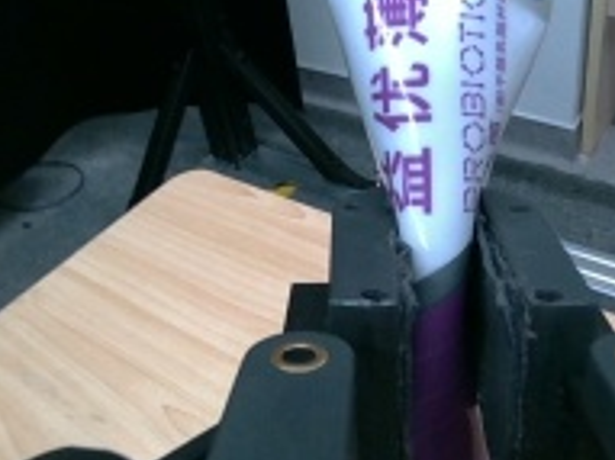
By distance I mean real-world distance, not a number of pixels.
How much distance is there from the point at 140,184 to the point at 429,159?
1507 mm

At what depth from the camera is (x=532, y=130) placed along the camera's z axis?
1.468 meters

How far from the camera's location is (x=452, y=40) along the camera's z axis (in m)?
0.082

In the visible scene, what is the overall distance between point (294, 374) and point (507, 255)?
0.031 meters

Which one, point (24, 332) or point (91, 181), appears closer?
point (24, 332)

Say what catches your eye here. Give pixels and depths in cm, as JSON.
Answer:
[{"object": "white-and-purple tube", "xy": [445, 59], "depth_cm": 8.3}]

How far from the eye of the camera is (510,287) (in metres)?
0.079

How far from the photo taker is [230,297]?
46.7 centimetres

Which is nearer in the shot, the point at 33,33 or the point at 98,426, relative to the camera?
the point at 98,426

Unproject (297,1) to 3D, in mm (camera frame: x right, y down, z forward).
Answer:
(-20, -548, 1662)

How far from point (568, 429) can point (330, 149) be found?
1.464m

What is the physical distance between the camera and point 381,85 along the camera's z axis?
0.085m

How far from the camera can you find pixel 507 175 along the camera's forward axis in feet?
4.713

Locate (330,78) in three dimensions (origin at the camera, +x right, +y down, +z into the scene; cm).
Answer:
(6.0, -38.0, 174.5)

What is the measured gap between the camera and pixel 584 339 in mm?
73

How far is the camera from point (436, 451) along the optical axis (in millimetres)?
95

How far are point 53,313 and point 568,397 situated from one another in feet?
1.502

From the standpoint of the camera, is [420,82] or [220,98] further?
[220,98]
